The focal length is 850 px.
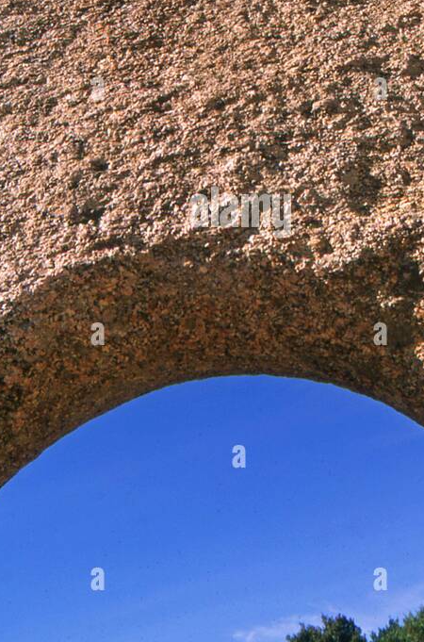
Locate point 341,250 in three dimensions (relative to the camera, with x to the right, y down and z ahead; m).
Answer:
(0.37, -0.20, 2.38)

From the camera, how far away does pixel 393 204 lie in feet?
8.01

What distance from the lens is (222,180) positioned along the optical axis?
2.52 meters

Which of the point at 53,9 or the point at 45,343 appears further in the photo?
the point at 53,9

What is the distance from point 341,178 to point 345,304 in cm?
39

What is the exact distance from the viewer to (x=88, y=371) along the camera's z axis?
2642mm

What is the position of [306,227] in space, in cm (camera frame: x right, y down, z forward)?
(27, -27, 242)

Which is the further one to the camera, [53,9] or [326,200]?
[53,9]

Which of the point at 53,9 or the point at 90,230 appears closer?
the point at 90,230

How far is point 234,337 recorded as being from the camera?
2.65 meters

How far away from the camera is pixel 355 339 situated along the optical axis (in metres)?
2.48

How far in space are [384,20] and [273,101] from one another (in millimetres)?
542

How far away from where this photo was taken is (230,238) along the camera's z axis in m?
2.44

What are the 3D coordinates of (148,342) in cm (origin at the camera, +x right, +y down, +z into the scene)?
(-20, 6, 263)

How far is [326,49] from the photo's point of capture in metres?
2.78

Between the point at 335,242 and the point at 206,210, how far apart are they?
39 centimetres

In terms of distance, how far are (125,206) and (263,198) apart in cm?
41

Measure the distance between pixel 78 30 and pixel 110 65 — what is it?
0.25 metres

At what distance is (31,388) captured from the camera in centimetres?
256

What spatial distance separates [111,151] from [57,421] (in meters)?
0.88

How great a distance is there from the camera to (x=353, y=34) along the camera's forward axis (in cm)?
281
